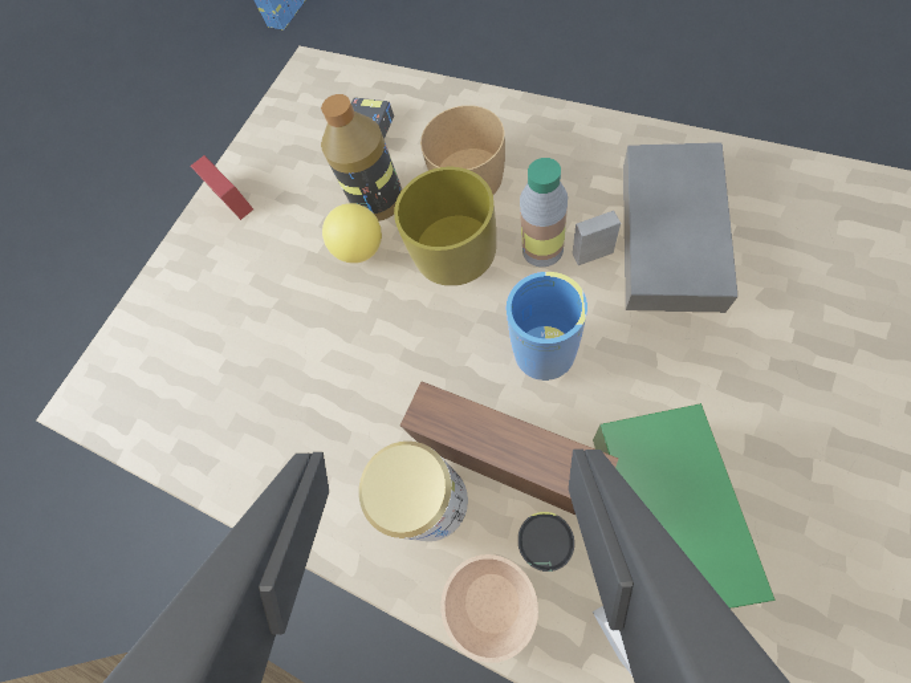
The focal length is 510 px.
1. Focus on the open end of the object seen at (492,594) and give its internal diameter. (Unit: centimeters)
About 7.3 cm.
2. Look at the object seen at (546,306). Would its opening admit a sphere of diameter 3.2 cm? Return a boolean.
True
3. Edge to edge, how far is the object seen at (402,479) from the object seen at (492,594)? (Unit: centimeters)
About 2.9 cm.
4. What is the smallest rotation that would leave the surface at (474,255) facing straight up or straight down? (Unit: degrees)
About 89 deg.
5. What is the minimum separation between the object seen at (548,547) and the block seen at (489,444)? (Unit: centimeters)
About 0.7 cm.
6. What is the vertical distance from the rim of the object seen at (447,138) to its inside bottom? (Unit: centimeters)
About 6.0 cm.
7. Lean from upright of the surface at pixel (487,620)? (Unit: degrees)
About 90 deg.
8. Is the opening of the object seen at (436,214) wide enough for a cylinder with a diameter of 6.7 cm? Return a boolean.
True
